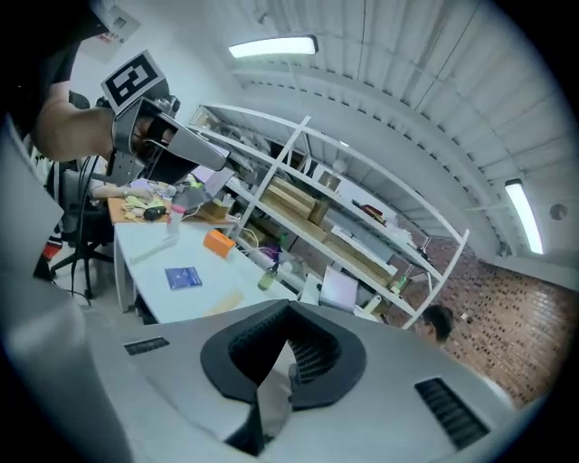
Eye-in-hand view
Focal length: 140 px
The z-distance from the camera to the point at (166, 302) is 0.38m.
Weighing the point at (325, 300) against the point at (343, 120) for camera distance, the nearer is the point at (325, 300).
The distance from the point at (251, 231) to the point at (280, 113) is 2.74m.
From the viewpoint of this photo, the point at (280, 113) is 2.40m away.
